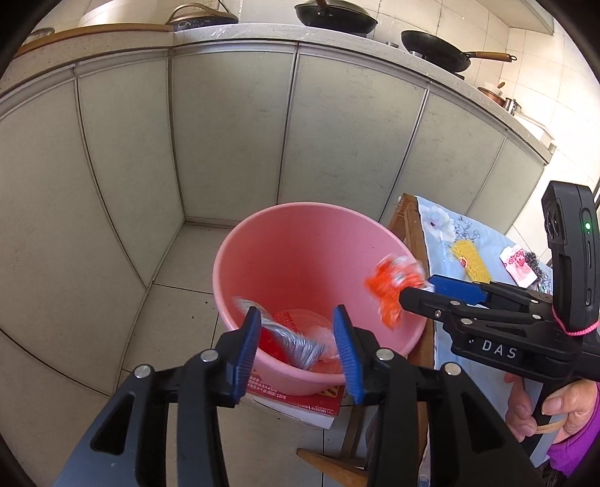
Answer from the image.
> Has the pink bucket @ (263, 240) got more than 0.6 m of space between it and the camera?
No
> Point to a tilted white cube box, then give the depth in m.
This photo doesn't show any tilted white cube box.
